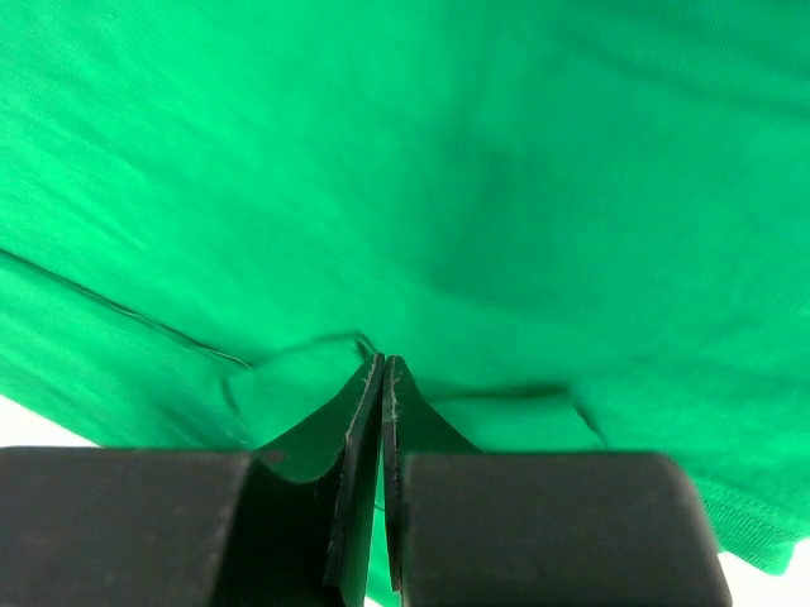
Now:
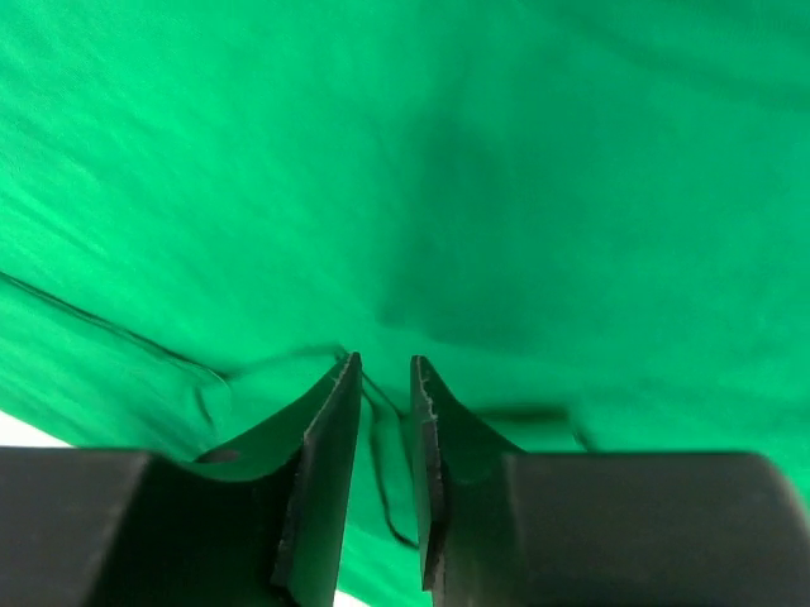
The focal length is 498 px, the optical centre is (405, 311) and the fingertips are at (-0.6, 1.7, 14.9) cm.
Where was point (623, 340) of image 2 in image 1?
[616, 317]
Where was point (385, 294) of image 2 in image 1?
[405, 280]
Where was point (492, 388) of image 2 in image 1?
[502, 365]
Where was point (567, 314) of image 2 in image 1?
[566, 292]
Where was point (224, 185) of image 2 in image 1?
[263, 182]
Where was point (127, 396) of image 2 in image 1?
[150, 387]
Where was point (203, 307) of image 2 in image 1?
[234, 297]
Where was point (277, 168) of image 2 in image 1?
[312, 167]
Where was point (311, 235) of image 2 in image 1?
[340, 227]
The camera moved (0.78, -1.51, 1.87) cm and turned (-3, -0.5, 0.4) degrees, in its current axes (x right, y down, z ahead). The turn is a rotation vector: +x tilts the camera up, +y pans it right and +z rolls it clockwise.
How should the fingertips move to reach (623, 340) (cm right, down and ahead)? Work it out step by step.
Match in image 1: (616, 317)
Lens distortion: small
Without the rotation = (616, 317) rotated by (3, 0.5, -0.4) degrees = (621, 289)
Disparity in y = 289 - 340 = -51 px
Pixels from centre = 289 - 311 = -22 px
Depth = (focal length * move down - pixels from centre * move ahead) / disparity = (498 * (-1.51) - (-22) * 1.87) / (-51) = (-751.98 - (-41.14)) / (-51) = -710.84 / (-51) = 13.9 cm
Right of the camera = (x - centre x) * depth / focal length = (623 - 405) * 13.9 / 498 = 6.1 cm
Down from the camera = (y - centre y) * depth / focal length = (340 - 311) * 13.9 / 498 = 0.8 cm
Offset = (right, down, depth) - fingertips = (6.1, 0.8, 13.9) - (-0.6, 1.7, 14.9) = (6.7, -0.9, -1.0) cm
Would the fingertips close on that exact spot? no
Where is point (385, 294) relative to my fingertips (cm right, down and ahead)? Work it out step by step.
Match in image 1: (405, 280)
Lens distortion: small
Without the rotation = (405, 280) rotated by (3, 0.5, -0.4) degrees = (409, 254)
Disparity in y = 254 - 294 = -40 px
Pixels from centre = 254 - 311 = -57 px
Depth = (focal length * move down - pixels from centre * move ahead) / disparity = (498 * (-1.51) - (-57) * 1.87) / (-40) = (-751.98 - (-106.59)) / (-40) = -645.39 / (-40) = 16.1 cm
Right of the camera = (x - centre x) * depth / focal length = (385 - 405) * 16.1 / 498 = -0.6 cm
Down from the camera = (y - centre y) * depth / focal length = (294 - 311) * 16.1 / 498 = -0.5 cm
Offset = (right, down, depth) - fingertips = (-0.6, -0.5, 16.1) - (-0.6, 1.7, 14.9) = (0.0, -2.2, 1.2) cm
Would the fingertips close on that exact spot? no
